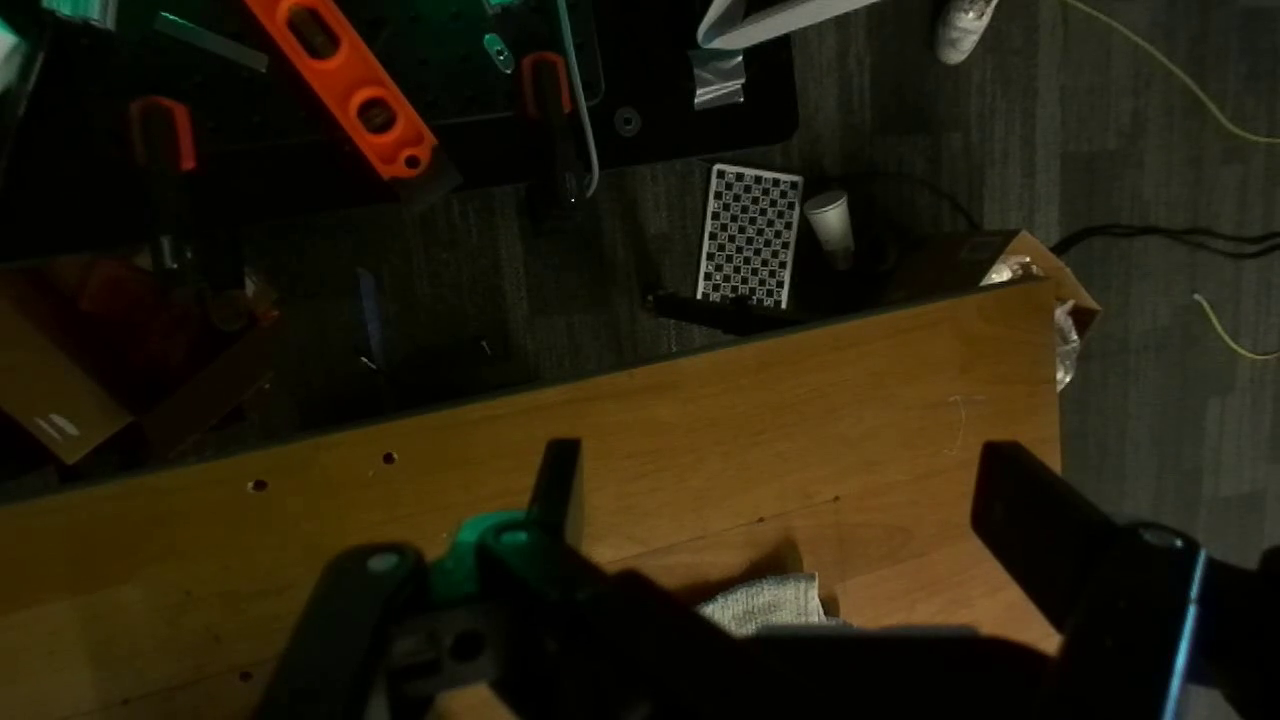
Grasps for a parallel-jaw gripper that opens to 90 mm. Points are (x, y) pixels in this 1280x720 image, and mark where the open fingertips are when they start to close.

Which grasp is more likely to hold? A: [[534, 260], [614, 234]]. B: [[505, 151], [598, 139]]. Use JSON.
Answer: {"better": "B", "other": "misses"}

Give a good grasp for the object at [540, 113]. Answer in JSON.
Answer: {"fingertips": [[520, 150], [589, 145]]}

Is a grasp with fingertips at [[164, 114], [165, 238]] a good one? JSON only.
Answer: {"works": false, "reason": "too_narrow"}

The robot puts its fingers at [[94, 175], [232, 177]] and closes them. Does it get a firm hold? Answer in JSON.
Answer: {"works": true}

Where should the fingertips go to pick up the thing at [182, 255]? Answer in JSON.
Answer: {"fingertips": [[120, 196], [214, 193]]}

